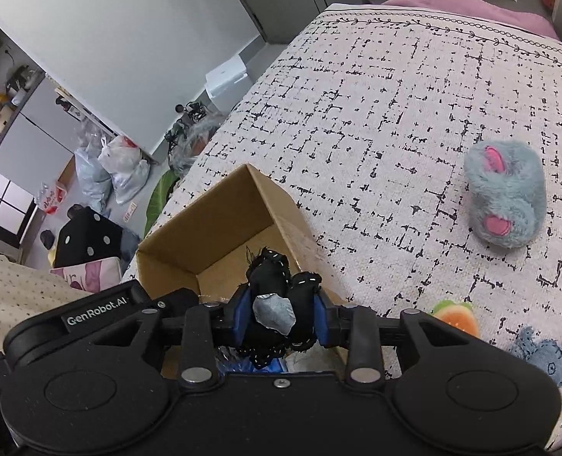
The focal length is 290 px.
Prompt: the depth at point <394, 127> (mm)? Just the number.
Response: 303

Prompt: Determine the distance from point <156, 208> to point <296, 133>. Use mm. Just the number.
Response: 972

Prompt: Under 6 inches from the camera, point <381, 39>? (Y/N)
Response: N.

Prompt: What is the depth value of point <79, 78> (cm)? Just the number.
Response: 84.7

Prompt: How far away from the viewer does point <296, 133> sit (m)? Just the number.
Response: 0.362

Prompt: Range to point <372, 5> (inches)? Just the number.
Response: 16.6

